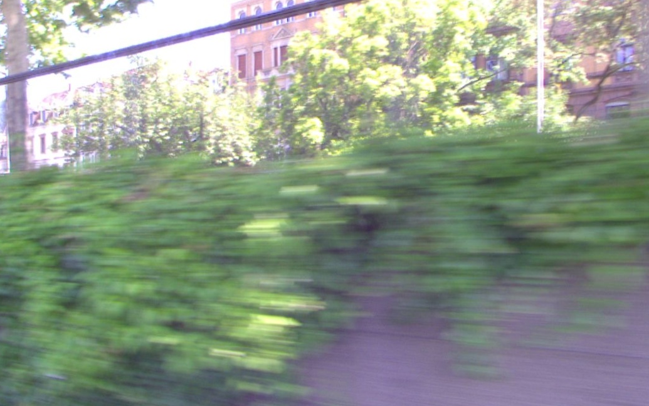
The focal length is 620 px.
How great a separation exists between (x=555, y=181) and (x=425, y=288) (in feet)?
2.26

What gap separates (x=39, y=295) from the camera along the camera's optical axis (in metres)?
3.53

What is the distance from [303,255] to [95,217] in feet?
5.11

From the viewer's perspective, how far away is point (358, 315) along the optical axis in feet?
10.0

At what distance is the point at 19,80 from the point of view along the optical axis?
194 inches

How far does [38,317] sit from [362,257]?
1.89 meters

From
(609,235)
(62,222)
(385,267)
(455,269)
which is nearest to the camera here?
(609,235)

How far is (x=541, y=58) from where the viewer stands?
2.89 metres

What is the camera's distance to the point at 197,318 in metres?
2.96

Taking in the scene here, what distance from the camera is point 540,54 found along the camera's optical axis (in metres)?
2.89

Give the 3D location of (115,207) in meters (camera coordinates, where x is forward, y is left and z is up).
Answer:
(3.69, 1.26, -0.03)

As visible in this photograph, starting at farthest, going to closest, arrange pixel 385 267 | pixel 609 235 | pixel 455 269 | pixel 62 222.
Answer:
pixel 62 222
pixel 385 267
pixel 455 269
pixel 609 235

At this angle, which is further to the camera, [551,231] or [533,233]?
[533,233]

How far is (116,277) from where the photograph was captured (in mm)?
3073

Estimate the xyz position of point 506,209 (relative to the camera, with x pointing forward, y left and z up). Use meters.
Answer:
(2.69, -0.79, -0.03)

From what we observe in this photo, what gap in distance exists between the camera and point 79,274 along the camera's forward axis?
374cm

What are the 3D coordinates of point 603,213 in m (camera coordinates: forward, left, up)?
(2.40, -1.07, -0.04)

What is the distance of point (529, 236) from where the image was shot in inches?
106

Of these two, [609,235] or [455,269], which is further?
[455,269]

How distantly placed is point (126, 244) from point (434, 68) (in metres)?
1.82

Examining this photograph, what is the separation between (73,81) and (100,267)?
1.84m

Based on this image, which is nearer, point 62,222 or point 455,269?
point 455,269

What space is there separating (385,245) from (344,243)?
0.23m
